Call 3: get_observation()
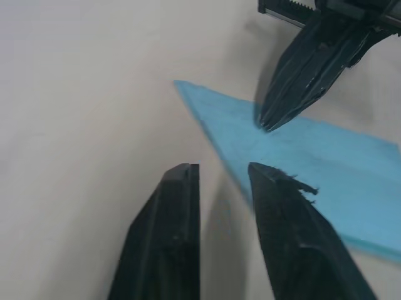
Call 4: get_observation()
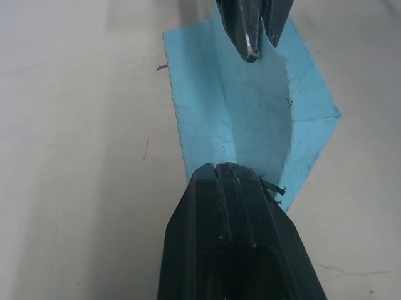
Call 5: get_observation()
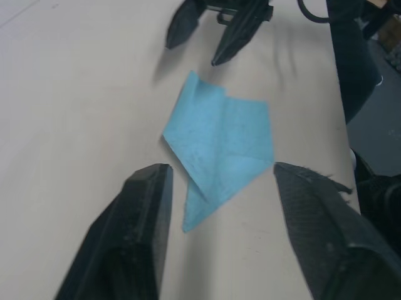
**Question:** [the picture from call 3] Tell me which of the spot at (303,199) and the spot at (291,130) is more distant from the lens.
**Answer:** The spot at (291,130).

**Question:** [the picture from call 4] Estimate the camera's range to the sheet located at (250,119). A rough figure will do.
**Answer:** ~10 cm.

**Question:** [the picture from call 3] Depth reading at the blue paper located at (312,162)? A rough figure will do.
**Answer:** ~13 cm.

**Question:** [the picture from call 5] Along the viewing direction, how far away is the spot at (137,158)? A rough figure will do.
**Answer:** ~21 cm.

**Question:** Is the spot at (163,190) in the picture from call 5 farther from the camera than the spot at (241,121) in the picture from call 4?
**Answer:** No.

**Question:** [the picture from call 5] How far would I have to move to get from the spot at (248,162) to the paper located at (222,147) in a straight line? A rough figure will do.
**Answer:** ~3 cm.

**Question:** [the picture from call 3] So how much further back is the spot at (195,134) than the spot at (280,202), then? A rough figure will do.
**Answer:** ~6 cm.

